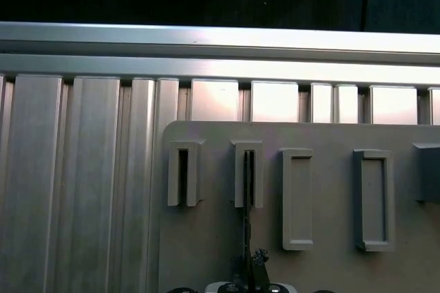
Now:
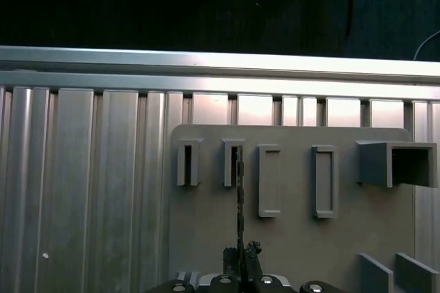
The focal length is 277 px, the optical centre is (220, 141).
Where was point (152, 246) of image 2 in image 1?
[136, 285]
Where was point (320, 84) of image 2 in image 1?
[362, 68]
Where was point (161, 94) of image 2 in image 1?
[151, 82]
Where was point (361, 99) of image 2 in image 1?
[418, 87]
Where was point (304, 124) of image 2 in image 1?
[341, 121]
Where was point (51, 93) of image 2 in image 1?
[7, 81]
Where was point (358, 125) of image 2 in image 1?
[415, 122]
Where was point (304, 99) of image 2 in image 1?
[340, 87]
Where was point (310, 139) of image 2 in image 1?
[352, 141]
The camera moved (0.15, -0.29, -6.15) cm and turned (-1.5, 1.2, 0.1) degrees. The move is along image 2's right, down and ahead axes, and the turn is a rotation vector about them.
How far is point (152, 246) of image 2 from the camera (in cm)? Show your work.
In image 1: (136, 285)
Lens distortion: small
Corrected for the turn = (136, 285) rotated by (1.5, -1.2, -0.1) degrees = (131, 277)
Parallax in y = 277 − 246 = 31 px
Pixels from centre = 277 − 141 = 136 px
Depth = (focal length × move down − pixels from centre × move ahead) ÷ parallax = (277 × (-0.29) − 136 × (-6.15)) ÷ 31 = (-80.33 − (-836.4)) ÷ 31 = 756.07 ÷ 31 = 24.4 cm
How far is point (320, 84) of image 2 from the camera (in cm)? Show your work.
In image 1: (362, 68)
Lens distortion: small
Corrected for the turn = (362, 68) rotated by (1.5, -1.2, -0.1) degrees = (356, 61)
Parallax in x = 356 − 320 = 36 px
Pixels from centre = 356 − 220 = 136 px
Depth = (focal length × move right − pixels from centre × move ahead) ÷ parallax = (277 × 0.15 − 136 × (-6.15)) ÷ 36 = (41.55 − (-836.4)) ÷ 36 = 877.95 ÷ 36 = 24.4 cm
